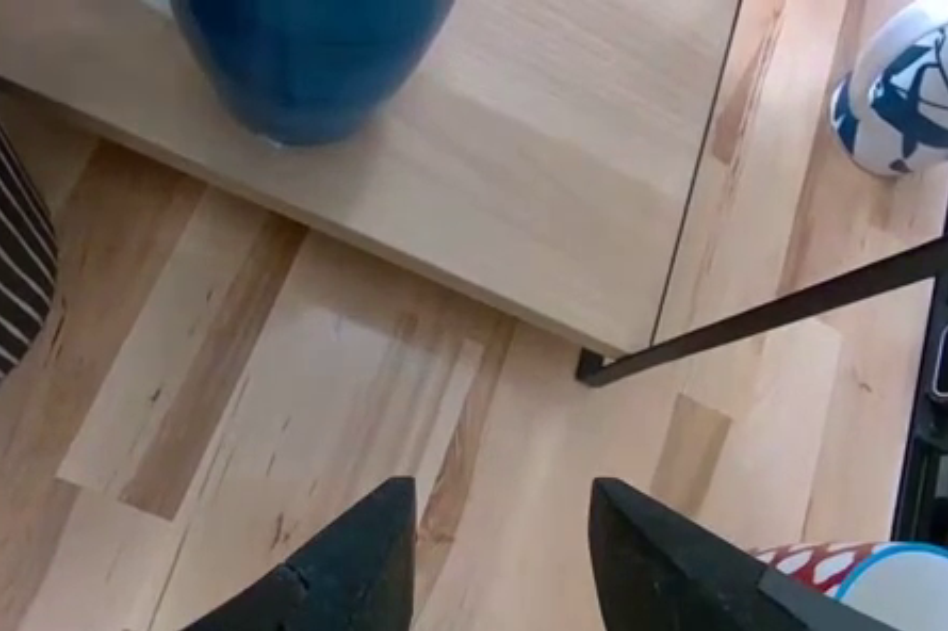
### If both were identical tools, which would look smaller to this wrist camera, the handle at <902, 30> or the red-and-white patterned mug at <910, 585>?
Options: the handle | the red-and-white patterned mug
the handle

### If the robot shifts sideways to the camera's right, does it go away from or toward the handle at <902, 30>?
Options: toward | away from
toward

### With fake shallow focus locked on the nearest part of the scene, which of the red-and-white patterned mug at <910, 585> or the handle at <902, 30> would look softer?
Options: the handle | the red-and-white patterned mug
the handle

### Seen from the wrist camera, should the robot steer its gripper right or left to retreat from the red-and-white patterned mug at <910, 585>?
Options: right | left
left

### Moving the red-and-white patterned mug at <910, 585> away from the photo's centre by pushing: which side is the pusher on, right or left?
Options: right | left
left

